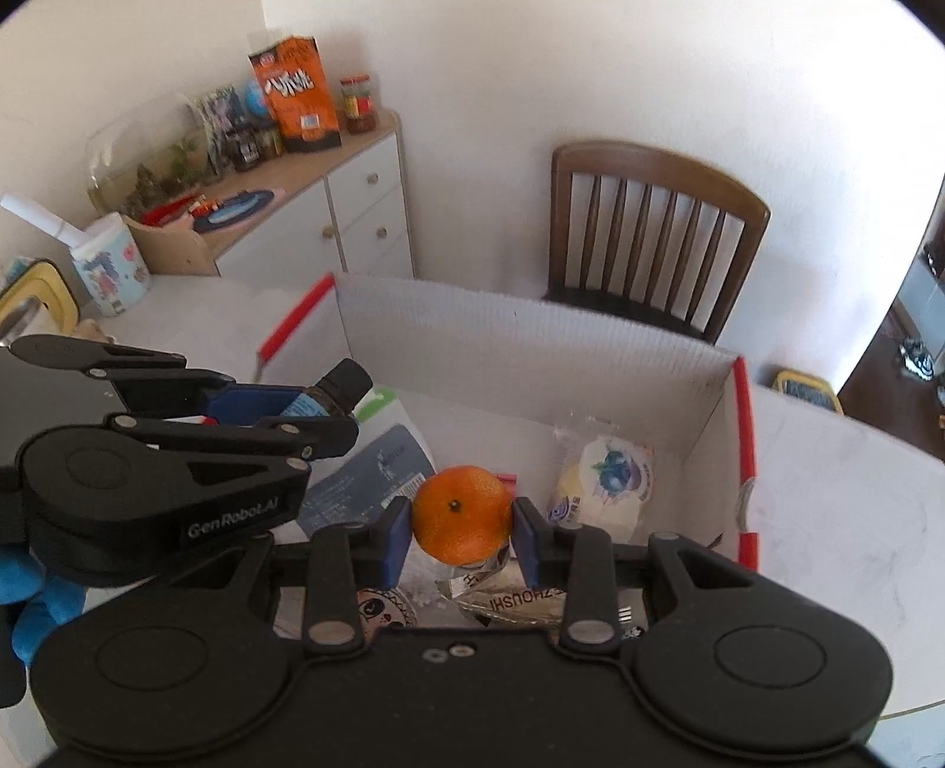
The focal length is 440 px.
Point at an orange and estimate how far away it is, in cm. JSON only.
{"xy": [460, 518], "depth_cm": 13.4}
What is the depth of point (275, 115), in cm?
72.6
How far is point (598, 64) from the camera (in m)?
0.646
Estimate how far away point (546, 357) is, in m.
0.284
